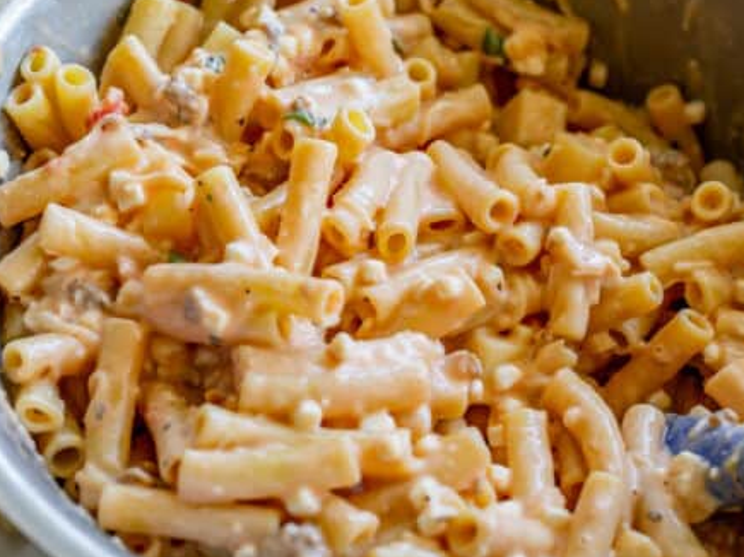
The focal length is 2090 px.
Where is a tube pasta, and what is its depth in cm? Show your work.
Pixel: (183, 516)
Endpoints: (100, 506), (276, 530)
Span in the image = √((276 − 100)² + (530 − 506)²) = 178 px
True span ≈ 4.6 cm
Distance = focal length × true span / span in the image = 2090 × 4.6 / 178 = 54.0 cm
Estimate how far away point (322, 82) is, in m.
0.641
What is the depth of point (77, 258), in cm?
59.0
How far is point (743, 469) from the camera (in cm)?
54.3
